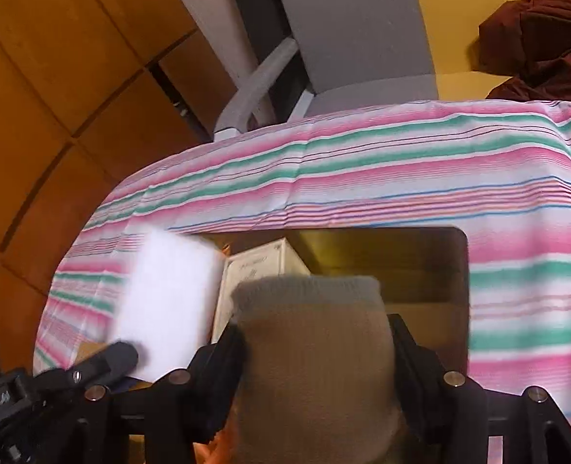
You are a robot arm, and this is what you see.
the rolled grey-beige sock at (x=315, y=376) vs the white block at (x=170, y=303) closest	the rolled grey-beige sock
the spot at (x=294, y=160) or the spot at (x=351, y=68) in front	the spot at (x=294, y=160)
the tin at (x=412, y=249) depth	0.173 m
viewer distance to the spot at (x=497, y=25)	0.422 m
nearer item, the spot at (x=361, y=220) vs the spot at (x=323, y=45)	the spot at (x=361, y=220)
